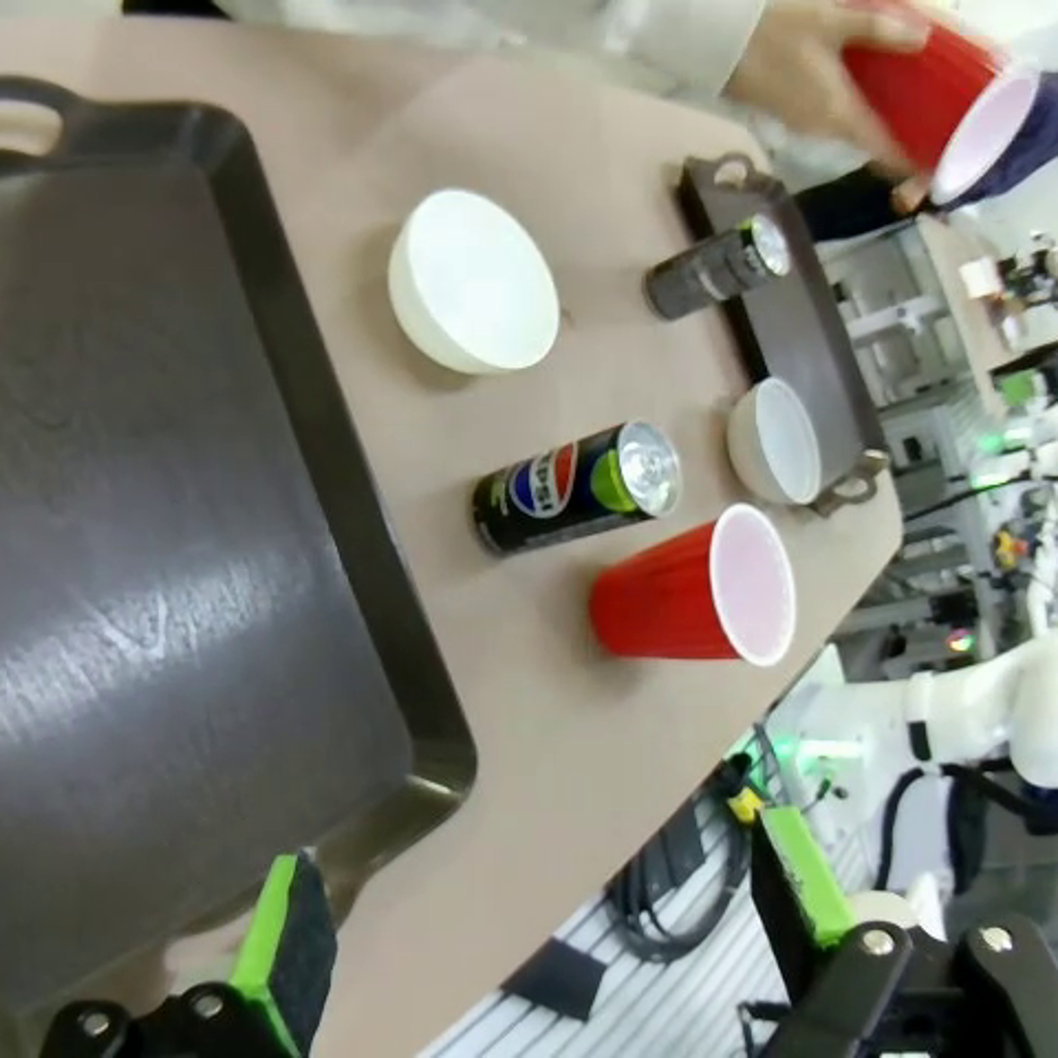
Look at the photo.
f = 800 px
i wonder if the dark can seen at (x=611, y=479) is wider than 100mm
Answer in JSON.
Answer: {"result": false}
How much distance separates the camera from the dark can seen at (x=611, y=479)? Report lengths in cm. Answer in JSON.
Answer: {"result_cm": 39.1}
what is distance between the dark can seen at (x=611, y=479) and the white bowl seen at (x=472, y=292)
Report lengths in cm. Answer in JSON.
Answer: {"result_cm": 15.9}
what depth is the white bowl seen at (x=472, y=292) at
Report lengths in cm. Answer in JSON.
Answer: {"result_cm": 46.7}
